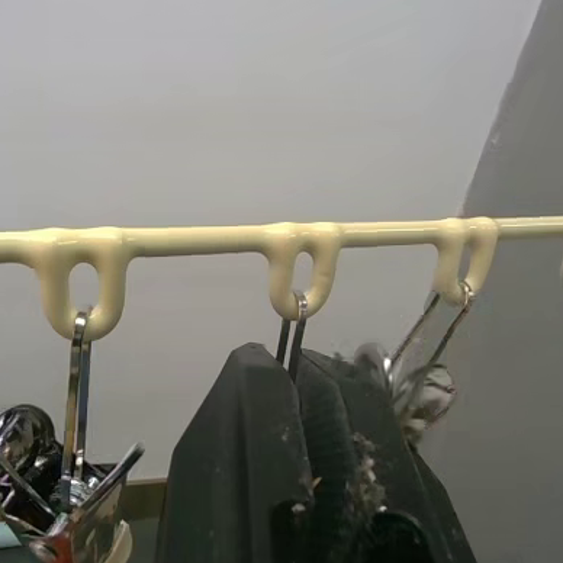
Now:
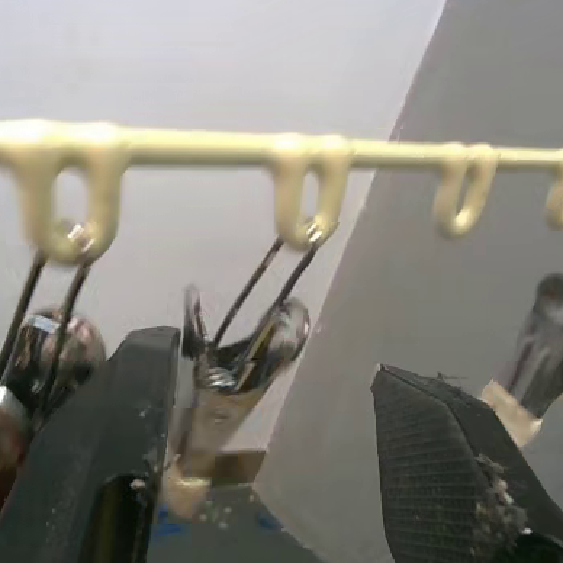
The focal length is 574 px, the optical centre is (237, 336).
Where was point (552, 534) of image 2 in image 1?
on the gripper
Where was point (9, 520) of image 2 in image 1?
on the gripper
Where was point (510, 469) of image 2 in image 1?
on the gripper
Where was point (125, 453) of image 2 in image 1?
on the gripper
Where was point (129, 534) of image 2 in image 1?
on the gripper
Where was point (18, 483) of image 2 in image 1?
on the gripper
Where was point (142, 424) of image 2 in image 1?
on the gripper
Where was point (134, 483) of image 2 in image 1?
on the gripper
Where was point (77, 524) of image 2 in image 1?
on the gripper
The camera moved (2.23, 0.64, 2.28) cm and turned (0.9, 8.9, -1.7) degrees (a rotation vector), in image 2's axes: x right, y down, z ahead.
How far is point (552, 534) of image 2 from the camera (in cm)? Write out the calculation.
Same point in image 1: it moves with the camera, so can't triangulate
Depth ≈ 6.5 cm
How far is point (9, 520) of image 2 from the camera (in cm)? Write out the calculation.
Same point in image 1: it moves with the camera, so can't triangulate
Depth ≈ 6.2 cm
